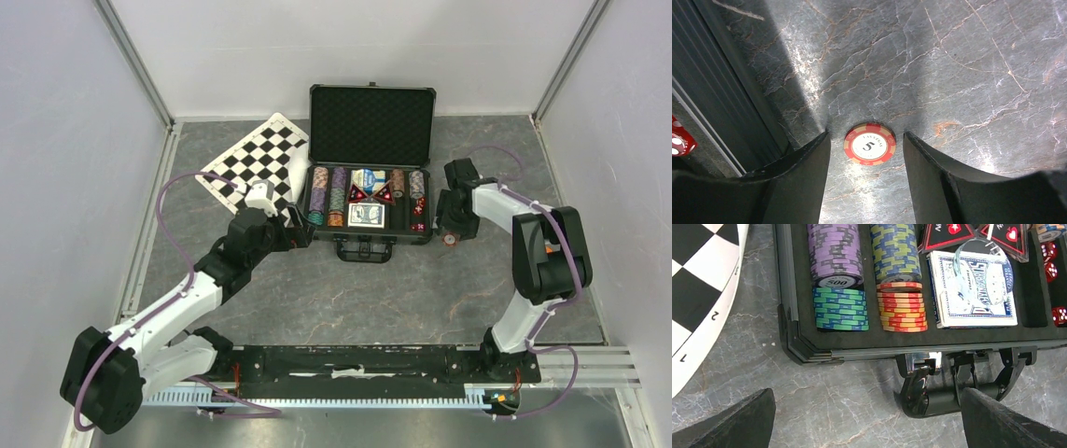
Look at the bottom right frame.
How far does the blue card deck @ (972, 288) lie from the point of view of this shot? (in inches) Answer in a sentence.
In this image, the depth of the blue card deck @ (972, 288) is roughly 11.1 in.
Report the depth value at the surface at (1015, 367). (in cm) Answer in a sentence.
The range from the camera to the surface at (1015, 367) is 32.0 cm.
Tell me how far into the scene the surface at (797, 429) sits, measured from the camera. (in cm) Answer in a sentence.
From the lens, the surface at (797, 429) is about 25.4 cm away.
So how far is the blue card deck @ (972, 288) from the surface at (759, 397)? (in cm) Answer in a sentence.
The real-world distance between the blue card deck @ (972, 288) and the surface at (759, 397) is approximately 21.3 cm.
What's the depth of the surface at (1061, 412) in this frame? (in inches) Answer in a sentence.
The surface at (1061, 412) appears at a camera distance of 15.5 in.
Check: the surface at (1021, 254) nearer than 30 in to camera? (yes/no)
Yes
